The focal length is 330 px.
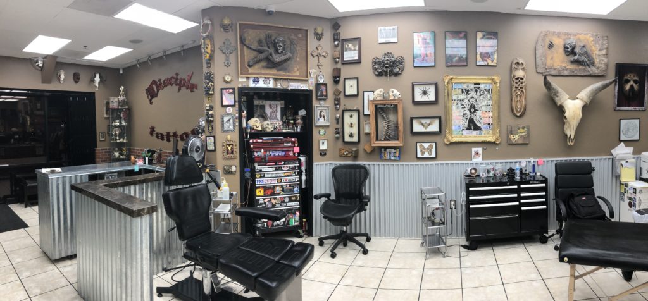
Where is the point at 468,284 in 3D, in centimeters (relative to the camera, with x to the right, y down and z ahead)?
(143, 132, 327)

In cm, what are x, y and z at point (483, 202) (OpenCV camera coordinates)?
(201, 66, 416)

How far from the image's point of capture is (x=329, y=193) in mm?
4461

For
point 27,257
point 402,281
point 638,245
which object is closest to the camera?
point 638,245

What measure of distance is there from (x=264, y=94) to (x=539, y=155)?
3.99 metres

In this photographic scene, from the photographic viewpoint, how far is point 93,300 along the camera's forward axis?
2854 mm

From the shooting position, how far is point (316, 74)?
4668 millimetres

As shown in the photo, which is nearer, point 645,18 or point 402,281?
point 402,281

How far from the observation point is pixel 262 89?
174 inches

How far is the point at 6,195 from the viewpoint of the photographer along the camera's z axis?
6.73 m

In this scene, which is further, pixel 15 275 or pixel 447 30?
pixel 447 30

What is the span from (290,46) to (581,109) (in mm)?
4141

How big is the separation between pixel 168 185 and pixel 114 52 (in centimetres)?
472

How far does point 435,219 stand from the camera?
4.11 m

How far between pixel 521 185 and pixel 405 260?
70.3 inches

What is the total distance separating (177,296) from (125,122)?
5.77 m

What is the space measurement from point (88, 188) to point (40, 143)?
19.0 feet

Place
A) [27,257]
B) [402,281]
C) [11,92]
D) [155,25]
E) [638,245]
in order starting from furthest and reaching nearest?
1. [11,92]
2. [155,25]
3. [27,257]
4. [402,281]
5. [638,245]

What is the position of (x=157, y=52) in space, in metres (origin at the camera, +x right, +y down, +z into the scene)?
(-3.24, -1.90, 6.43)

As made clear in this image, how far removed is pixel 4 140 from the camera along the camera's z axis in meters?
6.61

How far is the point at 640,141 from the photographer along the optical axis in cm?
484

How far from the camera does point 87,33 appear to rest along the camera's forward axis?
507 cm
